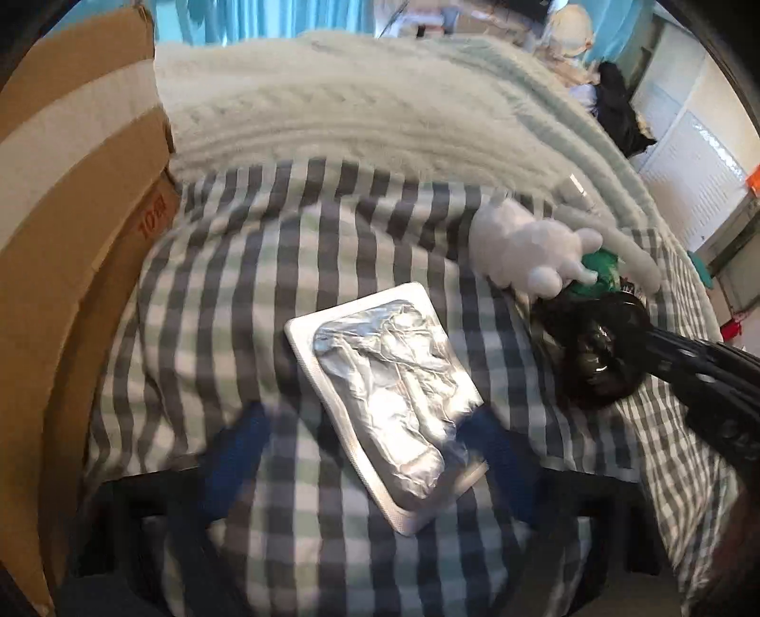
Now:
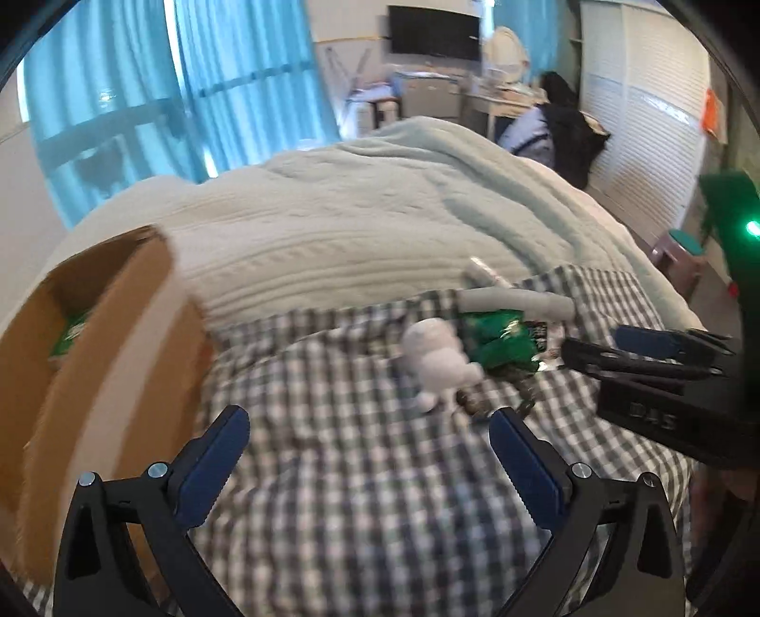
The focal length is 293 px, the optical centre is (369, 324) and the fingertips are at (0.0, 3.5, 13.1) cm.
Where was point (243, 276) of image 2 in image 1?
[249, 113]
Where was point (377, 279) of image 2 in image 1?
[452, 152]
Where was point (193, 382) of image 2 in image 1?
[130, 252]
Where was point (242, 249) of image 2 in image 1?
[253, 87]
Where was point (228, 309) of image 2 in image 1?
[213, 154]
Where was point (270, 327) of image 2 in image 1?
[274, 178]
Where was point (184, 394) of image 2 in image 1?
[107, 267]
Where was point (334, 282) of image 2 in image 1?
[388, 138]
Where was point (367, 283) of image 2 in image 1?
[438, 153]
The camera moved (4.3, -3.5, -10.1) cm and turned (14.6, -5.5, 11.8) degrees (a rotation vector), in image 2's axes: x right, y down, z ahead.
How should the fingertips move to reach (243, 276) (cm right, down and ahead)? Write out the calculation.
Same point in image 1: (249, 113)
Lens distortion: too large to triangulate
Depth by eye ≈ 29.5 cm
Right of the camera ≈ -13.6 cm
Down from the camera ≈ -5.3 cm
From the fingertips = (right, down, depth) - fingertips = (-13.6, -5.3, 29.5) - (0.0, 3.5, 13.1) = (-13.6, -8.8, 16.4) cm
Between the fingers? no
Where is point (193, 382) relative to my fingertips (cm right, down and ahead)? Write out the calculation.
Same point in image 1: (130, 252)
Lens distortion: too large to triangulate
Depth by eye ≈ 21.8 cm
Right of the camera ≈ -15.3 cm
Down from the camera ≈ 5.0 cm
From the fingertips = (right, down, depth) - fingertips = (-15.3, 5.0, 21.8) - (0.0, 3.5, 13.1) = (-15.3, 1.5, 8.7) cm
Between the fingers? no
